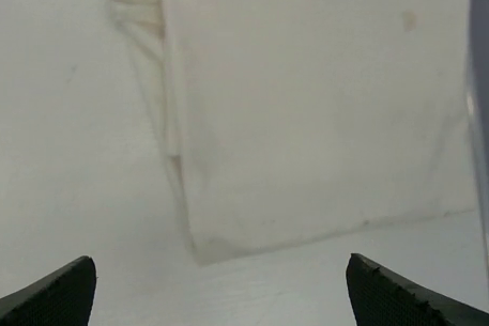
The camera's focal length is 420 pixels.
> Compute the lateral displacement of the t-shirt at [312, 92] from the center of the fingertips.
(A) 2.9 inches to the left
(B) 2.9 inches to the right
(B)
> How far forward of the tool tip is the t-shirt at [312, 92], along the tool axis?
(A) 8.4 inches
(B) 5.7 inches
(A)
